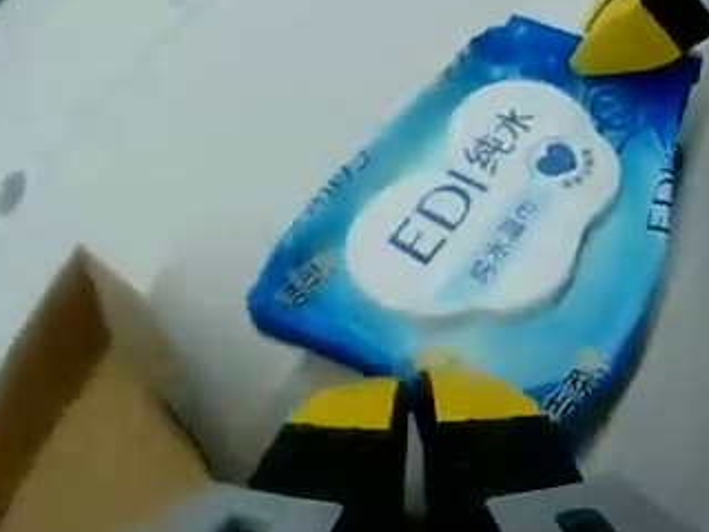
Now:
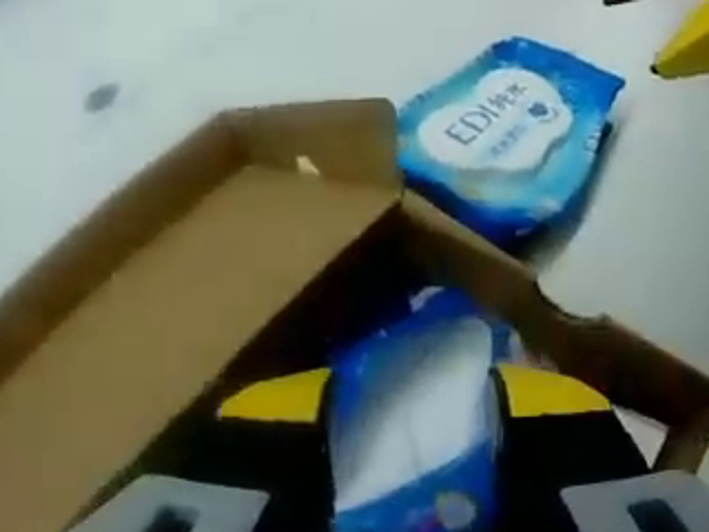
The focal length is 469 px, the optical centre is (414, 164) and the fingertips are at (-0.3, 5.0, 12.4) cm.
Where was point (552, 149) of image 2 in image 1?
[587, 242]
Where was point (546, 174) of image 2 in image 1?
[578, 299]
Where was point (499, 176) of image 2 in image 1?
[490, 323]
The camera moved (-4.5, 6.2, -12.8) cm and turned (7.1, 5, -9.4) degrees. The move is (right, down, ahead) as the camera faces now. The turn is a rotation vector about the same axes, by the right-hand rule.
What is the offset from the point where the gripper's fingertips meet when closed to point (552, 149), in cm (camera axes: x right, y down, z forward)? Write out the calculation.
Same point in image 1: (587, 242)
Lens distortion: small
Without the rotation = (587, 242) rotated by (-7.1, -5, 9.4) degrees = (527, 325)
Disparity in y = 325 - 149 = 176 px
Pixels from centre = 325 - 164 = 161 px
Depth = (focal length · move down - pixels from centre · move ahead) / disparity = (469 · 6.2 - 161 · (-12.8)) / 176 = (2907.8 - (-2060.8)) / 176 = 4968.6 / 176 = 28.2 cm
Right of the camera ≈ 8.6 cm
Down from the camera ≈ -0.9 cm
From the fingertips = (right, down, depth) - fingertips = (8.6, -0.9, 28.2) - (-0.3, 5.0, 12.4) = (8.9, -5.9, 15.8) cm
If I closed now, would that point be between the fingertips? no
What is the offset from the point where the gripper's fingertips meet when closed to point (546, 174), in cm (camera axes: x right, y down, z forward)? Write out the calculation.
Same point in image 1: (578, 299)
Lens distortion: noticeable, but triangulation still works here
Without the rotation = (578, 299) rotated by (-7.1, -5, 9.4) degrees = (511, 383)
Disparity in y = 383 - 174 = 209 px
Pixels from centre = 383 - 164 = 219 px
Depth = (focal length · move down - pixels from centre · move ahead) / disparity = (469 · 6.2 - 219 · (-12.8)) / 209 = (2907.8 - (-2803.2)) / 209 = 5711 / 209 = 27.3 cm
Right of the camera ≈ 7.9 cm
Down from the camera ≈ 0.6 cm
From the fingertips = (right, down, depth) - fingertips = (7.9, 0.6, 27.3) - (-0.3, 5.0, 12.4) = (8.2, -4.4, 14.9) cm
If I closed now, would that point be between the fingertips? no
